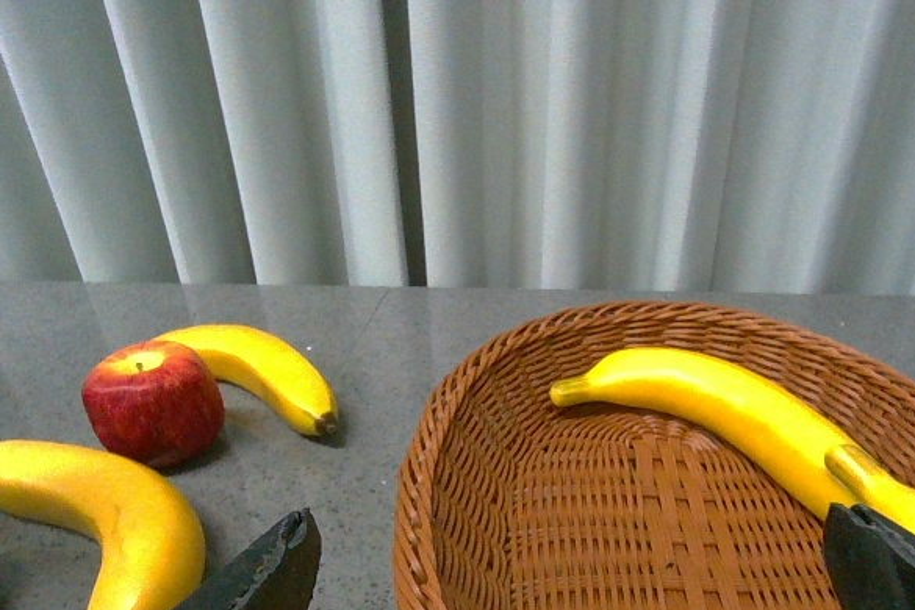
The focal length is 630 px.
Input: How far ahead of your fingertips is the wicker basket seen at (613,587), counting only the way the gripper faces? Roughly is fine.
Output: 5 inches
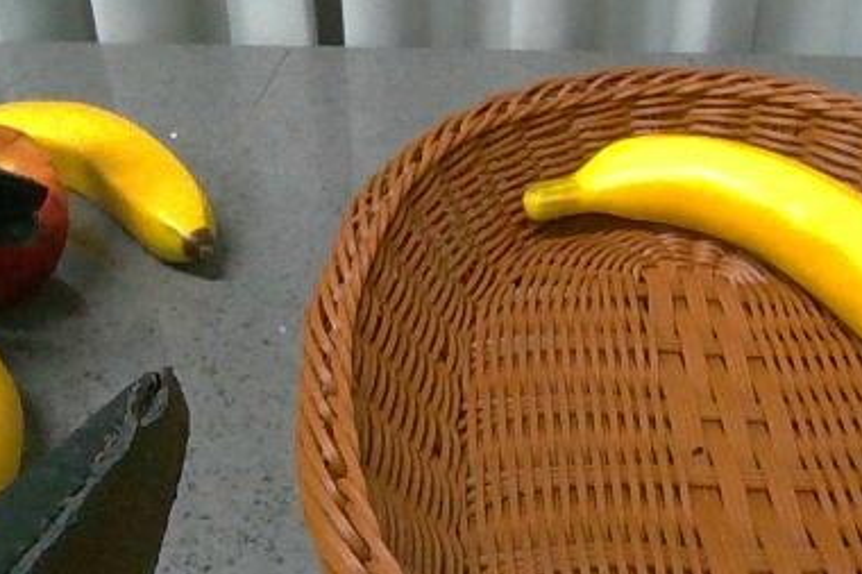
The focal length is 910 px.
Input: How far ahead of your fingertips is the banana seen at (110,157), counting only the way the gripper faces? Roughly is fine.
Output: 11 inches
